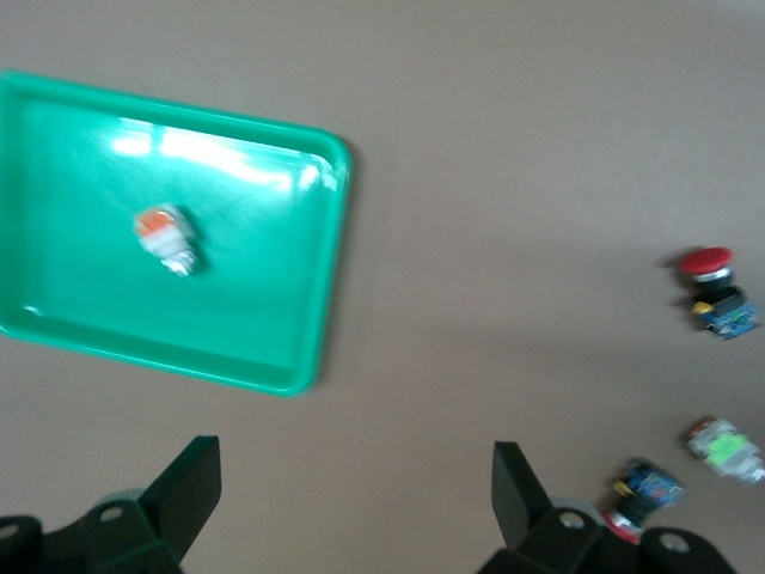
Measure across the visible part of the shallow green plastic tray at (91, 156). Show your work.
Real span ~ 24.9 cm
Edge pixels: (132, 361), (181, 105)
Span in the image = sqrt((181 - 132)**2 + (361 - 105)**2) = 261 px
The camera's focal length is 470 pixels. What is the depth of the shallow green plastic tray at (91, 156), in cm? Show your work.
Distance = focal length * real span / span in the image = 470 * 24.9 / 261 = 44.8 cm
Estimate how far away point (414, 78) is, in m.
0.410
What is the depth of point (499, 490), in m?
0.141
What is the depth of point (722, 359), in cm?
44.3
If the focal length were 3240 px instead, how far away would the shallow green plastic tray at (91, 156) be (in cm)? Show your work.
Distance = focal length * real span / span in the image = 3240 * 24.9 / 261 = 309.1 cm
